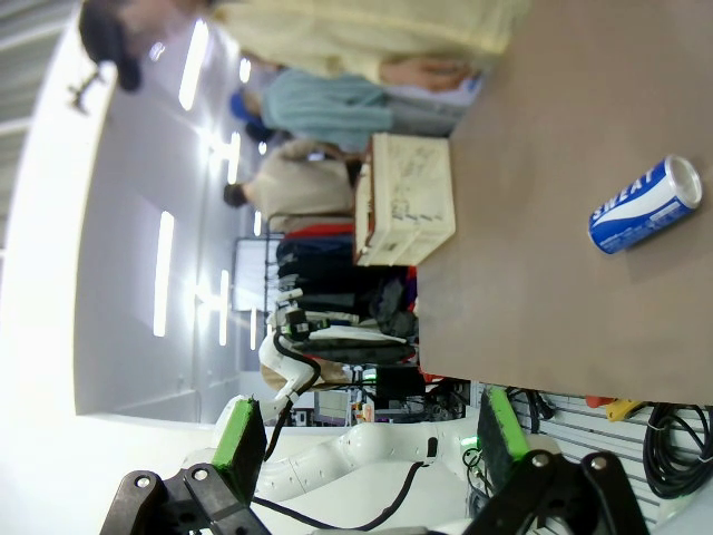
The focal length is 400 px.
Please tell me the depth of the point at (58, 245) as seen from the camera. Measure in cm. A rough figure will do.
143 cm
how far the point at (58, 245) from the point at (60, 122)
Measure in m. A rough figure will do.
0.57 m
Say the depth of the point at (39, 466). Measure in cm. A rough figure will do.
111 cm
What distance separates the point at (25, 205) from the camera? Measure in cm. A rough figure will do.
129 cm
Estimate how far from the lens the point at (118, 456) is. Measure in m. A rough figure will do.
1.14 m
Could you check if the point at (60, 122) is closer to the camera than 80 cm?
No
